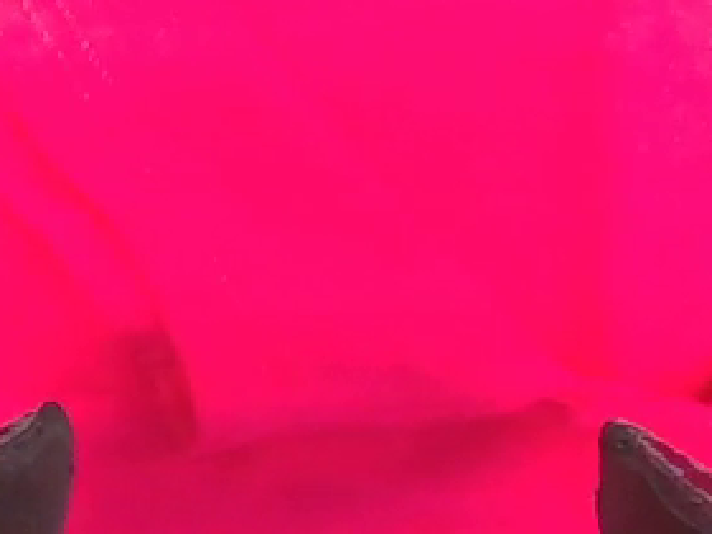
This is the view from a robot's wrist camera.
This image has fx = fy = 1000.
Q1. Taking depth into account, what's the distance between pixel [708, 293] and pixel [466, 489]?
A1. Approx. 92 millimeters.

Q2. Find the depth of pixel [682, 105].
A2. Approx. 276 millimeters.

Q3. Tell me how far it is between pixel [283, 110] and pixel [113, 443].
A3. Approx. 84 millimeters.

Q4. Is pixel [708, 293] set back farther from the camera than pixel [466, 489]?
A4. Yes.

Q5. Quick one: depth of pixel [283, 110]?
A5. Approx. 232 millimeters.

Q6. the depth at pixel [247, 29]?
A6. Approx. 232 millimeters.

